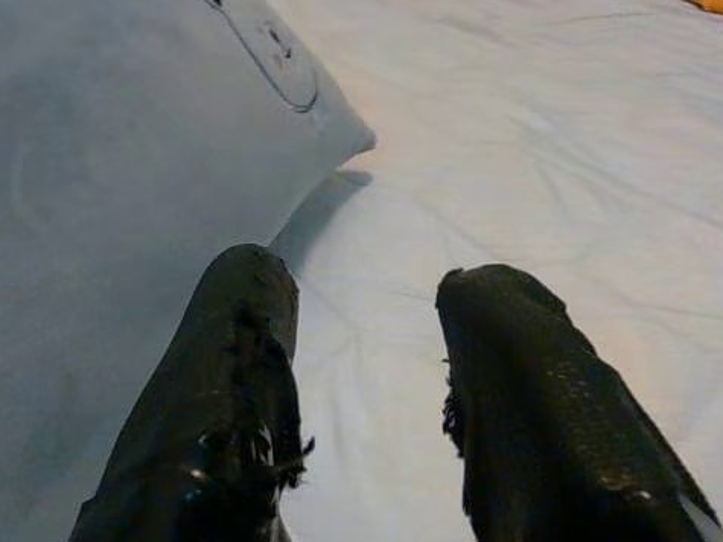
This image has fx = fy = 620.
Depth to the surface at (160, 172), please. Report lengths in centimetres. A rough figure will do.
23
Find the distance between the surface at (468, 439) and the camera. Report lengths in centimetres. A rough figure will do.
9
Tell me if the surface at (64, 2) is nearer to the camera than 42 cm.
Yep
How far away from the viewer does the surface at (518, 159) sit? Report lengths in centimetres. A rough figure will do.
46
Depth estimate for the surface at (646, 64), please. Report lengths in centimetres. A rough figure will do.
59
